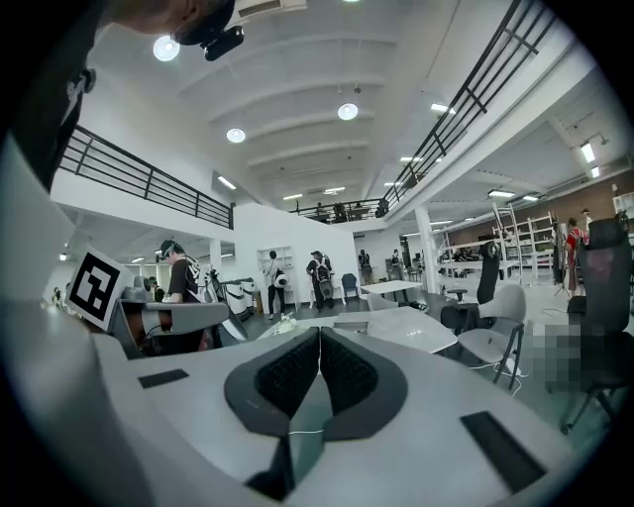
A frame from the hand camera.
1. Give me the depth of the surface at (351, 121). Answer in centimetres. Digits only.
471
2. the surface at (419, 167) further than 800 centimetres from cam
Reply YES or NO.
NO
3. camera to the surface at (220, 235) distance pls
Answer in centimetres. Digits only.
415
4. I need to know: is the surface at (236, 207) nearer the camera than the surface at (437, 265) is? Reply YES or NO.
NO
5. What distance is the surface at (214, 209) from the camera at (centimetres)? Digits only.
449
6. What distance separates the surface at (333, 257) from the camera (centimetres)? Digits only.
455
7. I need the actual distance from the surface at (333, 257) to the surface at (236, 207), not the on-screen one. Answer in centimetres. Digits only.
390
